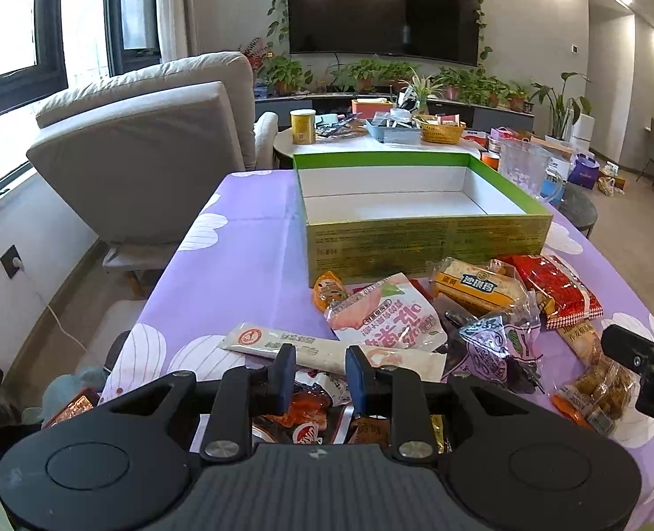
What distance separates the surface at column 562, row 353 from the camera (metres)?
About 0.229 m.
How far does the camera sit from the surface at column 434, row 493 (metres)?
The surface at column 434, row 493 sits about 0.046 m away.
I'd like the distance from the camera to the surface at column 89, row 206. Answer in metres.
Its depth is about 0.740 m.
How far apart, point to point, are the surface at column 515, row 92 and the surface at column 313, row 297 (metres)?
Estimated: 2.993 m.
